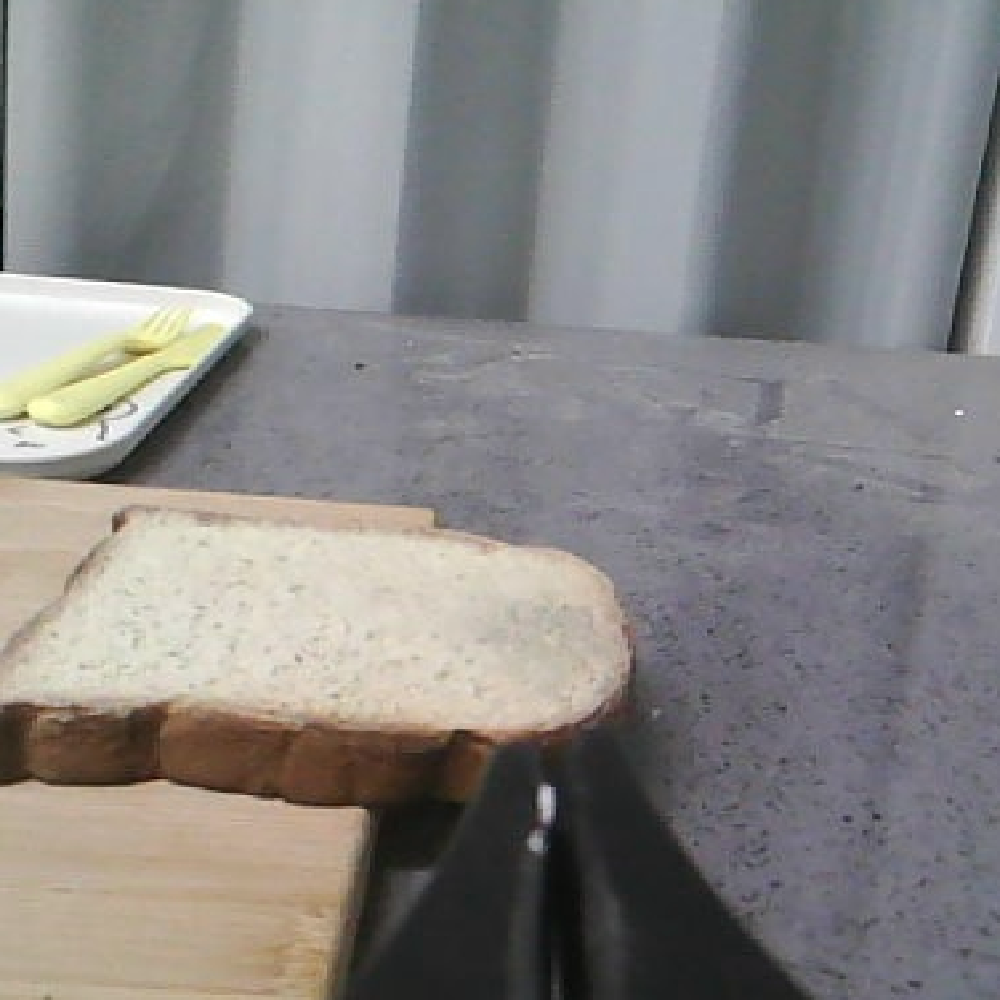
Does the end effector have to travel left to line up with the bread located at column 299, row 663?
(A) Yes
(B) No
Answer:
A
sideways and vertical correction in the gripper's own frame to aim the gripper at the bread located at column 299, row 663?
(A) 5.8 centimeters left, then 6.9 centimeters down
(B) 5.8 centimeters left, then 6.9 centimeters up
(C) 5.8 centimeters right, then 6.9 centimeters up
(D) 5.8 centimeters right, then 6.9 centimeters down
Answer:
A
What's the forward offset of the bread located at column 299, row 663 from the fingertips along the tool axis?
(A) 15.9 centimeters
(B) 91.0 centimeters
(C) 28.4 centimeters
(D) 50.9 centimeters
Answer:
A
